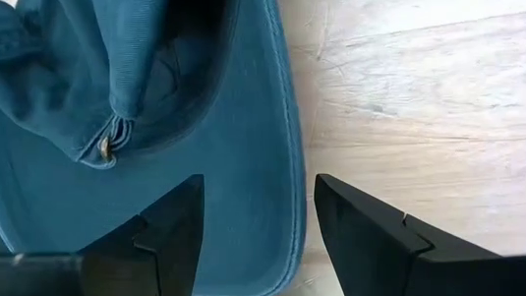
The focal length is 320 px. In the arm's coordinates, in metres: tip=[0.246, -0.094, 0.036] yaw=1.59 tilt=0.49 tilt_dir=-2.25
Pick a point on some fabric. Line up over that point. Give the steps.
Fabric: pixel (126, 91)
Going straight down, the gripper lands at: (287, 165)
Error right in the picture ≈ -0.048 m
Error up in the picture ≈ 0.033 m
Picture right, in the arm's axes = (cos(yaw), sin(yaw)) = (cos(1.59), sin(1.59)) = (-0.019, 1.000)
Picture up, in the arm's axes = (-sin(yaw), cos(yaw)) = (-1.000, -0.019)
Move = error right × picture right + error up × picture up = -0.048 × (-0.019, 1.000) + 0.033 × (-1.000, -0.019) = (-0.032, -0.049) m
Target = tip + move = (0.246, -0.094) + (-0.032, -0.049) = (0.214, -0.143) m
Length of the move = √((-0.032)² + (-0.049)²) = 0.059 m
Already lined up (within 0.02 m)? 0.059 ≥ 0.02, so no
